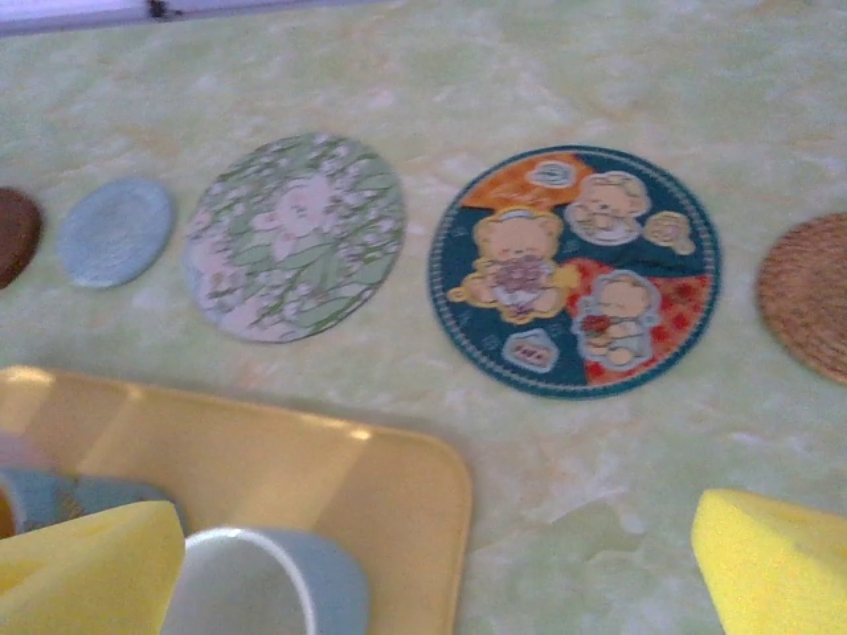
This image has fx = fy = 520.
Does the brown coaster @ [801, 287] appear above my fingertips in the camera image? yes
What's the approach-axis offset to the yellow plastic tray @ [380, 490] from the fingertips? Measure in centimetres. 16.5
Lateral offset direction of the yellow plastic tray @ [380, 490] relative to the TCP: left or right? left
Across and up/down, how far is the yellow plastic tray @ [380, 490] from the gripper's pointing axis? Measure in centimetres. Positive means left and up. (2.9, -14.8)
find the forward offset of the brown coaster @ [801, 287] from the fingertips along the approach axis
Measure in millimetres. 207
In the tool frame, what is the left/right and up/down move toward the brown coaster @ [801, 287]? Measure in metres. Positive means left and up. (-0.215, -0.035)
